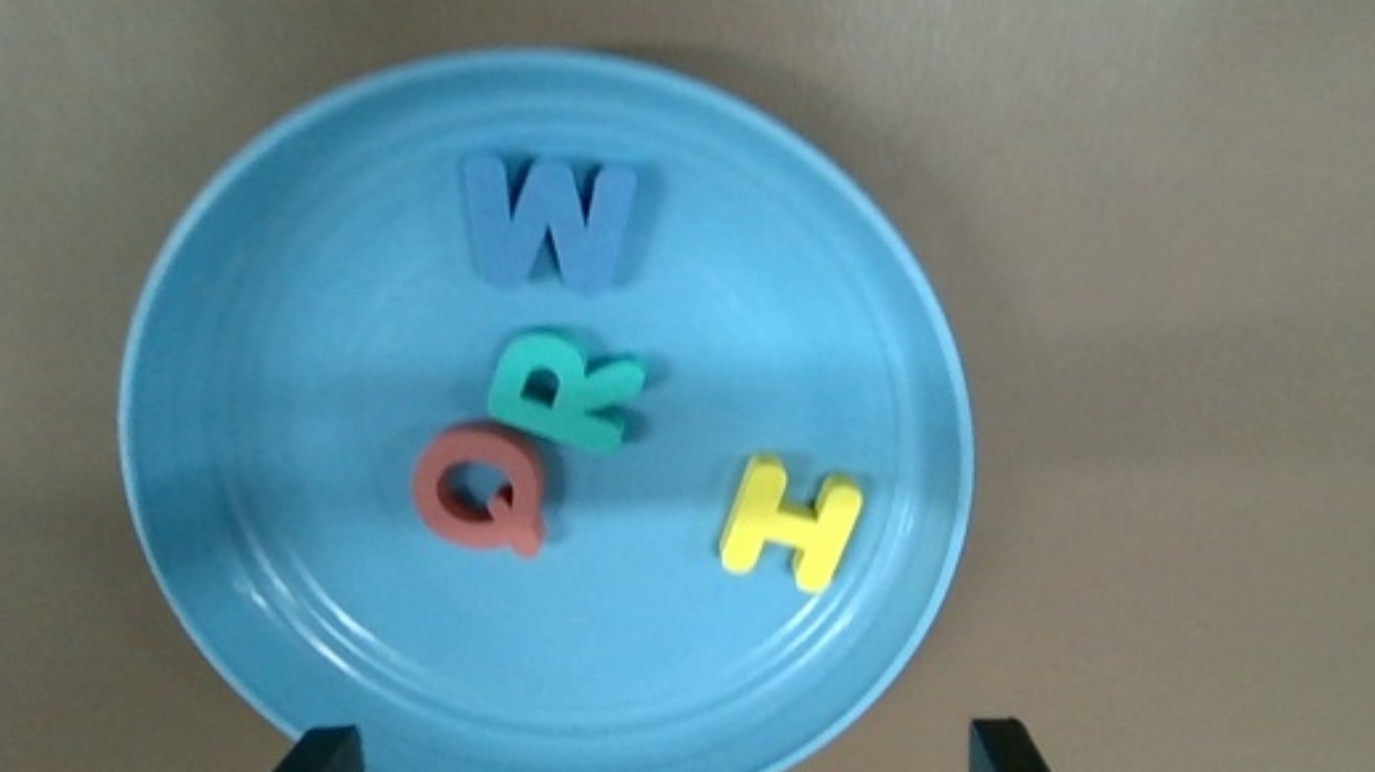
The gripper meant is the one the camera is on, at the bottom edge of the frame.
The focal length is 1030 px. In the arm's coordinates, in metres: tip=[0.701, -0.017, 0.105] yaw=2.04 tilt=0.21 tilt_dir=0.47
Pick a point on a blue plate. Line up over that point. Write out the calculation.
Blue plate: at (229, 595)
Spot straight below the gripper: (691, 470)
Error right in the picture ~ -0.114 m
Error up in the picture ~ -0.026 m
Picture right, in the arm's axes = (cos(yaw), sin(yaw)) = (cos(2.04), sin(2.04)) = (-0.452, 0.892)
Picture up, in the arm's axes = (-sin(yaw), cos(yaw)) = (-0.892, -0.452)
Move = error right * picture right + error up * picture up = -0.114 * (-0.452, 0.892) + (-0.026) * (-0.892, -0.452) = (0.075, -0.090) m
New position = tip + move = (0.701, -0.017) + (0.075, -0.090) = (0.776, -0.107) m
Distance to move = sqrt(0.075**2 + (-0.090)**2) = 0.117 m
Lined up before the move (within 0.02 m)? 0.117 >= 0.02, so no
